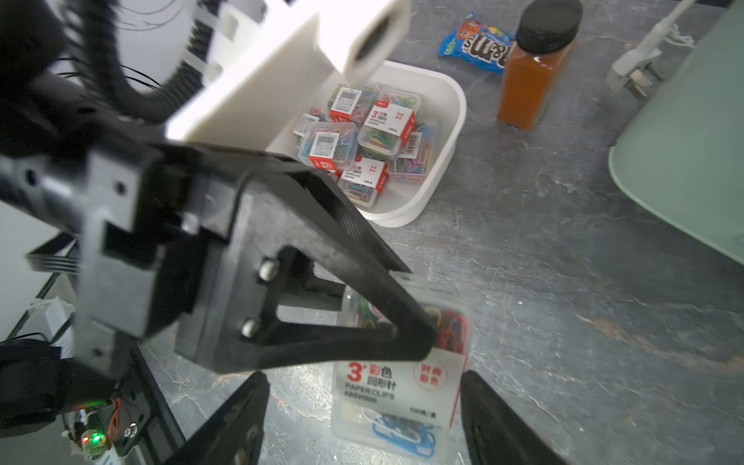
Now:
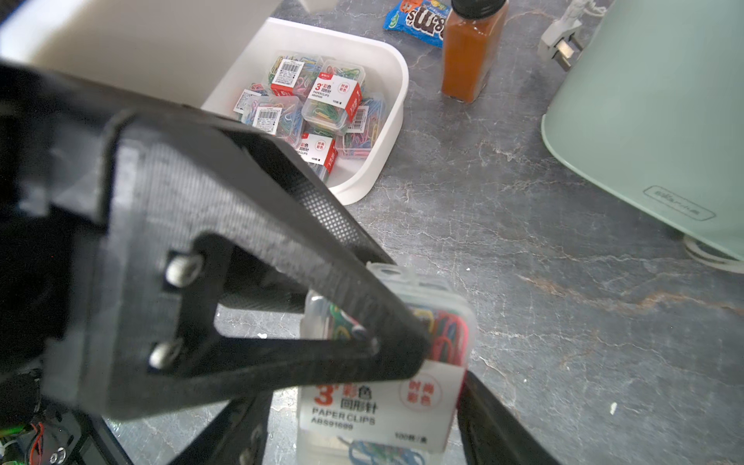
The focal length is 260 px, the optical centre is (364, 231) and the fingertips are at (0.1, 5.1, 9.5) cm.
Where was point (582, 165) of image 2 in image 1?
[655, 203]
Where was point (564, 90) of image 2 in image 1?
[636, 123]
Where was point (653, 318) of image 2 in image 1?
[740, 381]
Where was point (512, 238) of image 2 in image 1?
[571, 275]
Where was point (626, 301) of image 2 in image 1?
[708, 358]
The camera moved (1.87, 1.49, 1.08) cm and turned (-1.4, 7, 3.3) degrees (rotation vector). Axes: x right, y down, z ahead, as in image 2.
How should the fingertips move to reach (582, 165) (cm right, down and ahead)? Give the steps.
Same point in image 1: (655, 203)
Lens distortion: small, but non-square pixels can throw off triangulation
Estimated depth ≈ 22.6 cm
Right of the camera ≈ 19.1 cm
Down from the camera ≈ -5.4 cm
From the fingertips = (right, down, depth) - fingertips = (19.1, -5.4, 22.6) - (0.1, 5.1, 9.5) = (19.0, -10.5, 13.1) cm
Would closing now pinch that exact spot? no
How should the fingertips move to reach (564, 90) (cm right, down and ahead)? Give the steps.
Same point in image 1: (636, 123)
Lens distortion: small, but non-square pixels can throw off triangulation
Estimated depth ≈ 22.0 cm
Right of the camera ≈ 17.0 cm
Down from the camera ≈ -11.2 cm
From the fingertips = (right, down, depth) - fingertips = (17.0, -11.2, 22.0) - (0.1, 5.1, 9.5) = (16.9, -16.3, 12.5) cm
Would closing now pinch that exact spot? no
